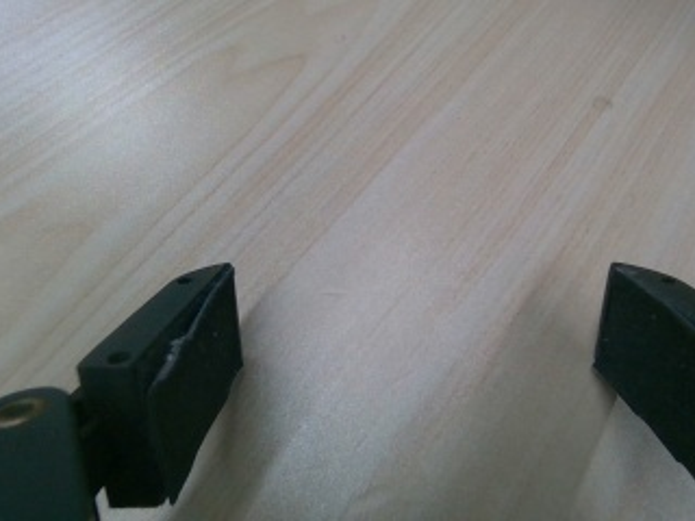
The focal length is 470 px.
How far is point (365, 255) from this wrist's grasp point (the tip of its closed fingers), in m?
0.015

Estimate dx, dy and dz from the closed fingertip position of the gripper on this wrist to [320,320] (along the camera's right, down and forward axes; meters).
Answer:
(-0.022, 0.006, -0.003)

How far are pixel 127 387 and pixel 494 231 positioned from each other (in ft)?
0.296

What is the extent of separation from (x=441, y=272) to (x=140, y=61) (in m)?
0.120

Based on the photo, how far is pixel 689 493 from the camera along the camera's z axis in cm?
8.8

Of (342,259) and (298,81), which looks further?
(298,81)

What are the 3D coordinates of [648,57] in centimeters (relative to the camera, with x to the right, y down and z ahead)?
(9.8, -6.6, 14.6)

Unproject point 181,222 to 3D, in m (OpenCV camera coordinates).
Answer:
(-0.043, -0.010, 0.124)

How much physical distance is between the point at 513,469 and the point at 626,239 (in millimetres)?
65

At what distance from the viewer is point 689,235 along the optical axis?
115 millimetres

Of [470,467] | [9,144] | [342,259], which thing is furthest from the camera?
[9,144]

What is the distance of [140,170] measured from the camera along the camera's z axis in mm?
133

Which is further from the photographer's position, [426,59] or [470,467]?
[426,59]

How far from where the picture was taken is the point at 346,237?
4.73 inches

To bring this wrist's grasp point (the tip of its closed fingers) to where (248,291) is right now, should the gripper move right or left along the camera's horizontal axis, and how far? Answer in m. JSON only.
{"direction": "left", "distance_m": 0.039}

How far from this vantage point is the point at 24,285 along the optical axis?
0.385ft

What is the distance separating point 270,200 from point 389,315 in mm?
45

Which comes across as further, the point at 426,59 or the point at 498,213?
the point at 426,59

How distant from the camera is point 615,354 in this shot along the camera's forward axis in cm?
9.1

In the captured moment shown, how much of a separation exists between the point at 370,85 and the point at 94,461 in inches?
4.80

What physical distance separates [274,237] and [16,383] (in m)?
0.064

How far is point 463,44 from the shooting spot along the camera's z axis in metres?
0.153

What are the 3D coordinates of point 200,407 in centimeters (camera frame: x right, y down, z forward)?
(-2.4, 2.4, 7.9)

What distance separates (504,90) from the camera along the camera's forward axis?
142mm

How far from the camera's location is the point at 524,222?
12.0 cm

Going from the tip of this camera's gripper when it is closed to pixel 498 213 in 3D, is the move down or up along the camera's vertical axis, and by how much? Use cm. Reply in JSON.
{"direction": "up", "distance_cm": 2.0}

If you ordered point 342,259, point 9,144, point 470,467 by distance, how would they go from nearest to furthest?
point 470,467 → point 342,259 → point 9,144
